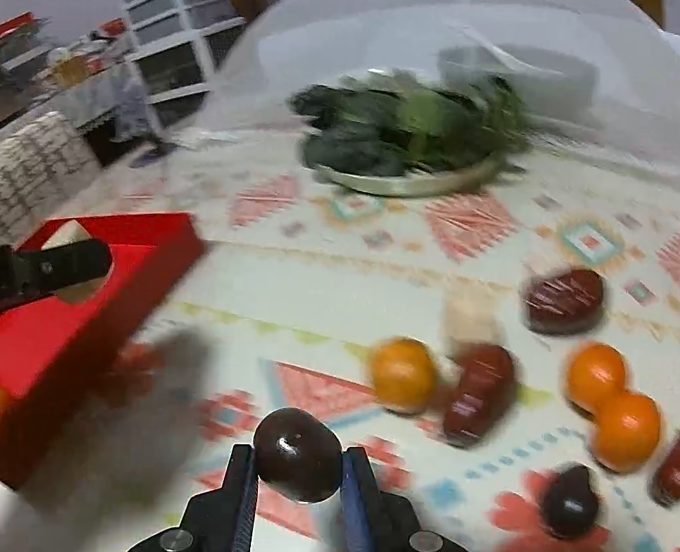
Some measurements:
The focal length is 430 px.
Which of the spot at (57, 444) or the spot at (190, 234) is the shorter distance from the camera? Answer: spot at (57, 444)
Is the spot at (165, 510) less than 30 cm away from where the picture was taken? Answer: Yes.
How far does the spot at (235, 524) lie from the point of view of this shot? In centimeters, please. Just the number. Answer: 7.6
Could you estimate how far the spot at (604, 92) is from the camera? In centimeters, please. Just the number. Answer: 35.3
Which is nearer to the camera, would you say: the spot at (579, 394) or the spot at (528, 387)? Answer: spot at (579, 394)
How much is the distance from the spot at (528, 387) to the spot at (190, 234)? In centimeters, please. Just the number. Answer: 25.5
